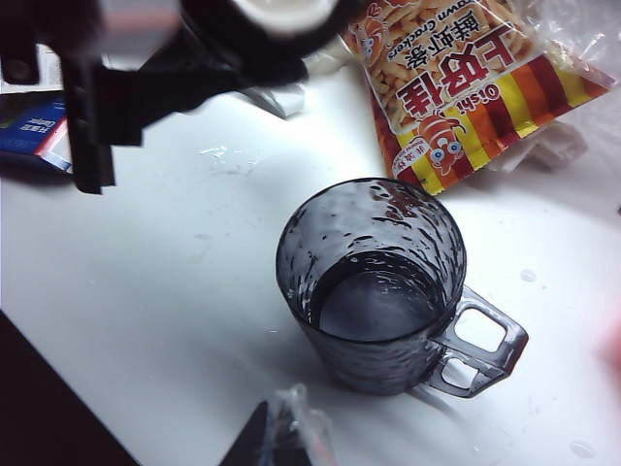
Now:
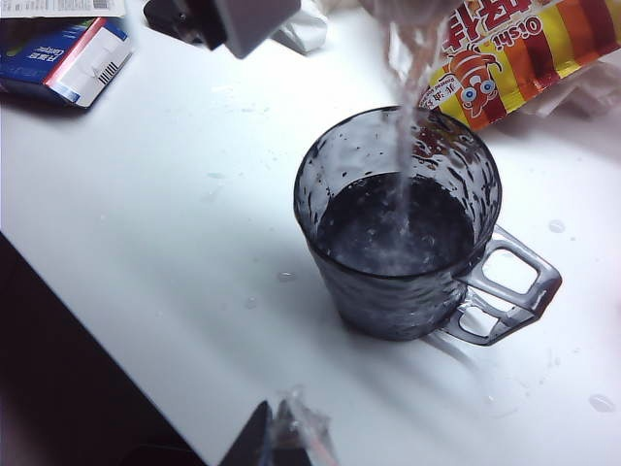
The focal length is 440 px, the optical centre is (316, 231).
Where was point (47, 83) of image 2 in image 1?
[38, 153]
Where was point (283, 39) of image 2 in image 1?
[265, 105]
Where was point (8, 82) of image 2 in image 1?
[1, 153]
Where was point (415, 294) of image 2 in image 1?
[395, 355]
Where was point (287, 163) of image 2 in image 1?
[272, 224]
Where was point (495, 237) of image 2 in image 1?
[464, 298]
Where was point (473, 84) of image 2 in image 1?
[440, 146]
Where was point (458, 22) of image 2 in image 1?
[423, 90]
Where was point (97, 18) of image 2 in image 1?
hidden
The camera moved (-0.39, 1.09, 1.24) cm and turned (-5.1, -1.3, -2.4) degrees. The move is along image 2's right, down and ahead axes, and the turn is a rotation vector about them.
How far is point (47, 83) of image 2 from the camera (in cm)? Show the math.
In image 1: (38, 153)
Lens distortion: small
With the camera's turn undone = (38, 153) rotated by (5.1, 1.3, 2.4) degrees = (50, 102)
Disparity in y = 102 - 83 = 19 px
Pixels from centre = 102 - 231 = -129 px
Depth = (focal length * move down - pixels from centre * move ahead) / disparity = (440 * 1.09 - (-129) * 1.24) / 19 = (479.6 - (-159.96)) / 19 = 639.56 / 19 = 33.7 cm
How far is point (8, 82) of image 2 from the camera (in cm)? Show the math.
In image 1: (1, 153)
Lens distortion: small
With the camera's turn undone = (1, 153) rotated by (5.1, 1.3, 2.4) degrees = (14, 100)
Disparity in y = 100 - 82 = 18 px
Pixels from centre = 100 - 231 = -131 px
Depth = (focal length * move down - pixels from centre * move ahead) / disparity = (440 * 1.09 - (-131) * 1.24) / 18 = (479.6 - (-162.44)) / 18 = 642.04 / 18 = 35.7 cm
